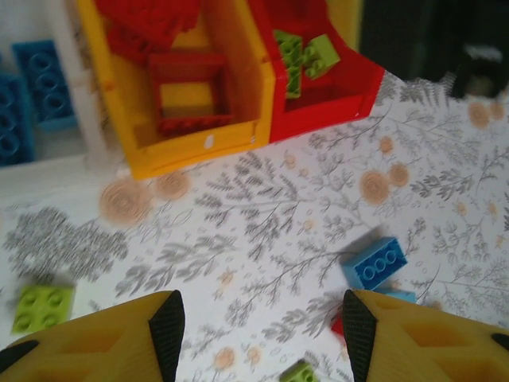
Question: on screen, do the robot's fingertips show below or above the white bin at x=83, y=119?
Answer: below

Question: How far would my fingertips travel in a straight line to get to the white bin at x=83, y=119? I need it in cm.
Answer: 17.0

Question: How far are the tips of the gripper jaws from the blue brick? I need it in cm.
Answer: 25.0

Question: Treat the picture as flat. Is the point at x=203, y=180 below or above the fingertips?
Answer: above

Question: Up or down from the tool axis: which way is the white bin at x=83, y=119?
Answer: up

